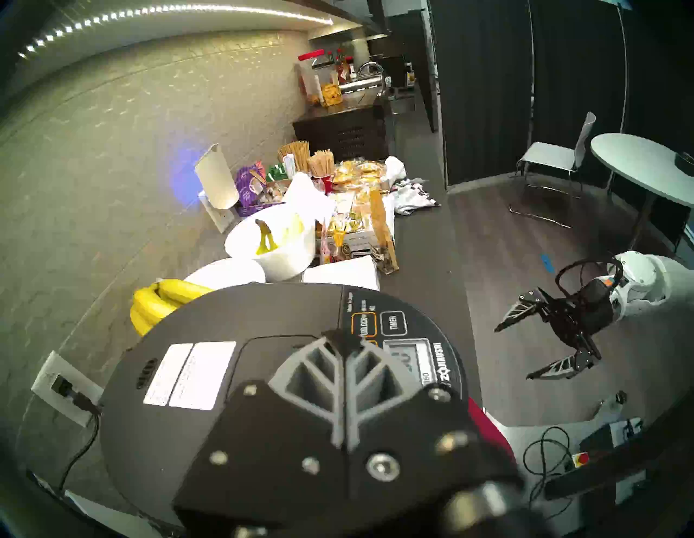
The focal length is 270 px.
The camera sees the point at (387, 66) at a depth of 2.839 meters.
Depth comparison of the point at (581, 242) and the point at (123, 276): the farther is the point at (581, 242).
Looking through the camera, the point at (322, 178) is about 0.999 meters away.
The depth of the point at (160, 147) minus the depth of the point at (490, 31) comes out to -1.371 meters.
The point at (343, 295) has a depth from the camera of 0.216 meters.
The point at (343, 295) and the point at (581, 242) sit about 2.466 meters from each other.
